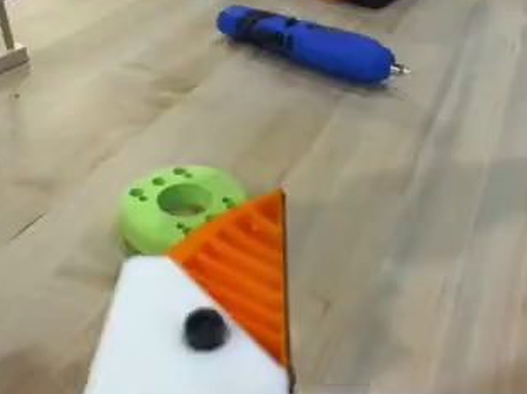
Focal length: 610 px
closest between the blue screwdriver and the lime-green disc seen at x=175, y=199 - the lime-green disc
grip width for the blue screwdriver - 4 cm
length estimate for the blue screwdriver - 22 cm
Euclidean distance the blue screwdriver seen at x=335, y=51 to the lime-green disc seen at x=175, y=199 - 26 cm
